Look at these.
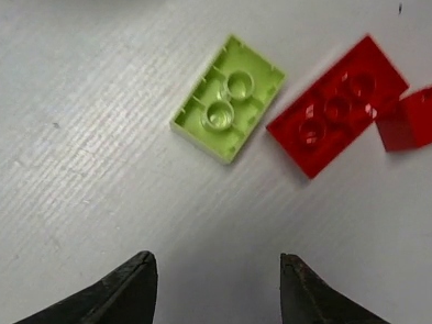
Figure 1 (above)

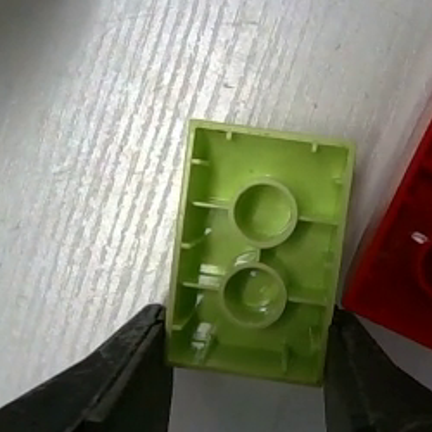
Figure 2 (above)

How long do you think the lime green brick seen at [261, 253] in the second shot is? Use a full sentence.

Measured along its longest side, the lime green brick seen at [261, 253] in the second shot is about 47 mm.

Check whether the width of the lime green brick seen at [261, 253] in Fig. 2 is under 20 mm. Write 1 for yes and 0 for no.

0

